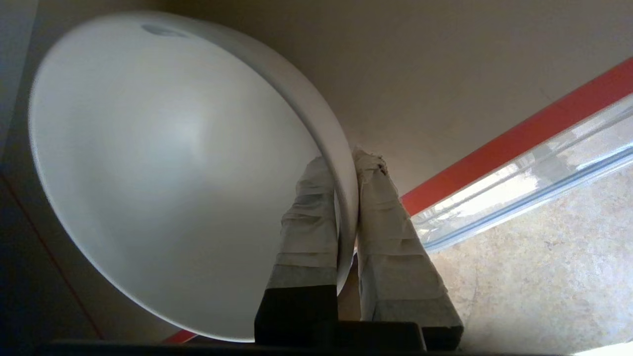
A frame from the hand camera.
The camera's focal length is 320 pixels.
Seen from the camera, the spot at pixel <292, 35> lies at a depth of 13.2 cm.
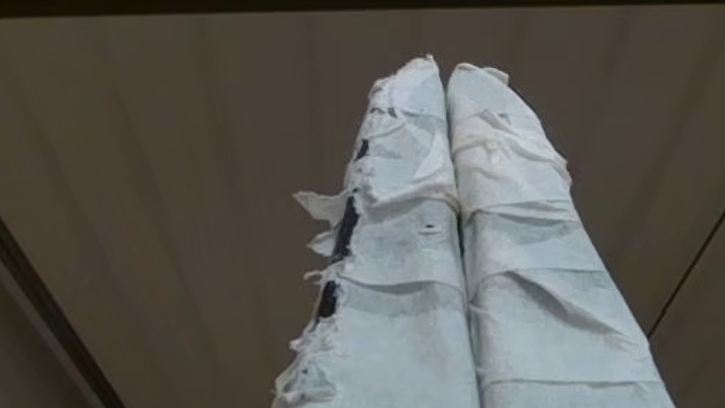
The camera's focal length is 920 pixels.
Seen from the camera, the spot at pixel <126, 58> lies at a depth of 40.0 cm.
